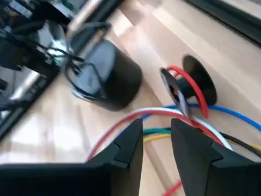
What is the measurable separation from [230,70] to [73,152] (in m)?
0.317

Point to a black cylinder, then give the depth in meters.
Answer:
[109, 76], 0.254 meters

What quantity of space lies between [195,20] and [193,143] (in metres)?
0.267

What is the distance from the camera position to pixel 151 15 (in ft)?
1.185

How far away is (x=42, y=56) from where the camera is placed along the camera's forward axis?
49.4 centimetres

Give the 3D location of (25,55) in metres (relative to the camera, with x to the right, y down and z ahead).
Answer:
(-0.261, -0.107, 0.451)

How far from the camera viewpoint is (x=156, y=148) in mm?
246

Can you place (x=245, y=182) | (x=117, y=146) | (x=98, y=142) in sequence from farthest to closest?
(x=98, y=142) > (x=117, y=146) > (x=245, y=182)

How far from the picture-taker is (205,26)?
0.869 feet

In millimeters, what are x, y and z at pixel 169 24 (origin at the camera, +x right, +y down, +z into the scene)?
(72, -135, 317)

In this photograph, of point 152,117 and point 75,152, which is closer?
point 152,117

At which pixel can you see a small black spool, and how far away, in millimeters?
[197, 82], 205 millimeters

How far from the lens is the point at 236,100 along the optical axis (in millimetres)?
201

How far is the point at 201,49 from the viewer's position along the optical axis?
0.842 ft

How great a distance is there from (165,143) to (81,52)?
1.219 ft

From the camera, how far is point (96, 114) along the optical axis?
0.355 meters

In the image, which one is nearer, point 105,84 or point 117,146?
point 117,146

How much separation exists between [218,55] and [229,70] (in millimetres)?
30

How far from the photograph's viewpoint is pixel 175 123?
9.7 centimetres
